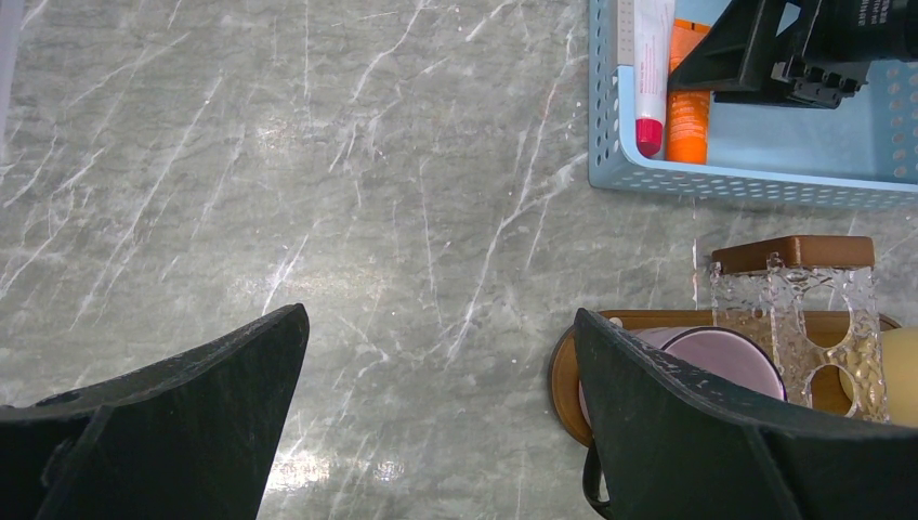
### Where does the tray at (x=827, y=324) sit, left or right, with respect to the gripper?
Right

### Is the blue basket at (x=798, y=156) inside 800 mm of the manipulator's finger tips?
Yep

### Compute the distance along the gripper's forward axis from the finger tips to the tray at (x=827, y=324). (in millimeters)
93 mm

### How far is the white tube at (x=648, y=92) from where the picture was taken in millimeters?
355 mm

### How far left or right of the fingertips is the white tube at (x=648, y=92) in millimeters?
150 mm right

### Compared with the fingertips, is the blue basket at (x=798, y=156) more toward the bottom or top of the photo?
Top

